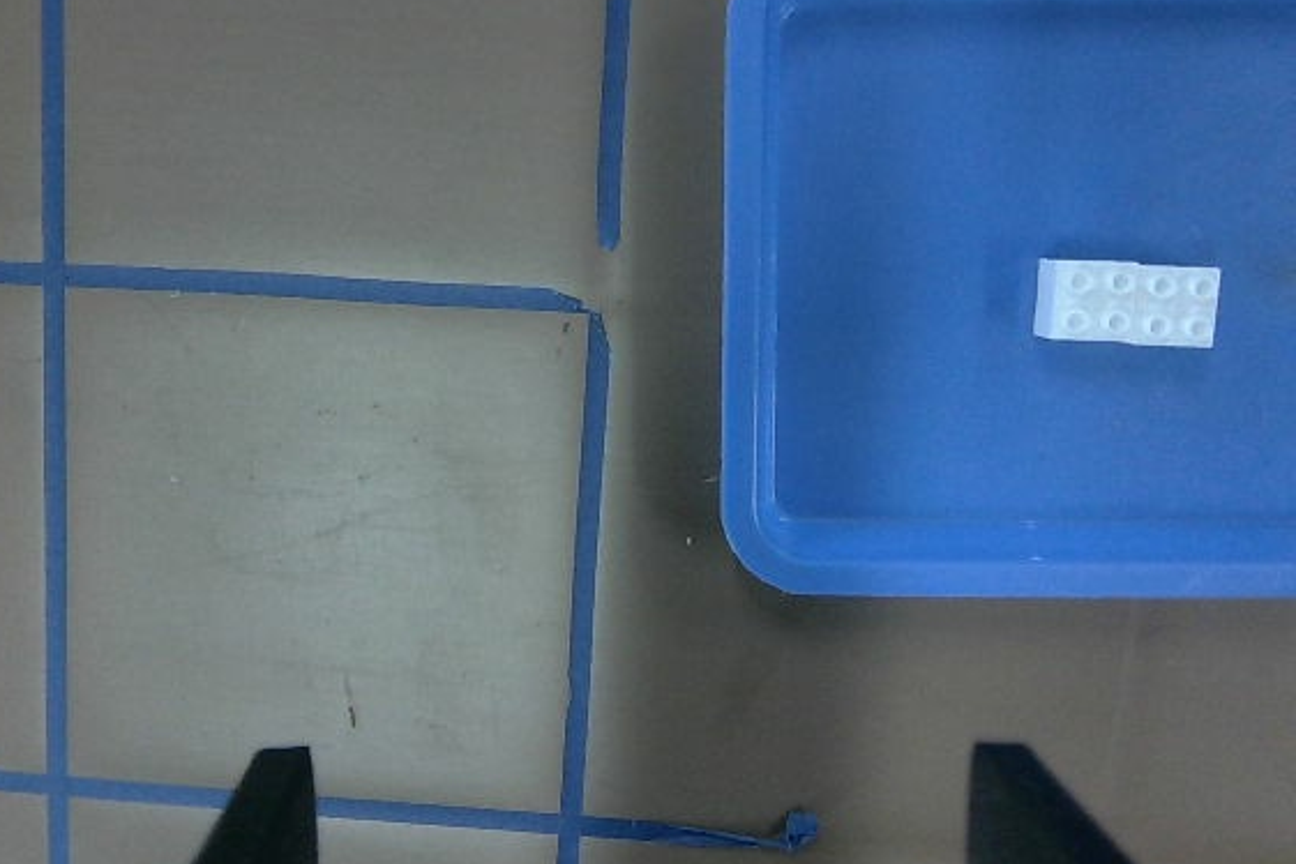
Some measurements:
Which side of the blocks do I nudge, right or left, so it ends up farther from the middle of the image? left
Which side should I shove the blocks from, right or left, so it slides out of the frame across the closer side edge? left
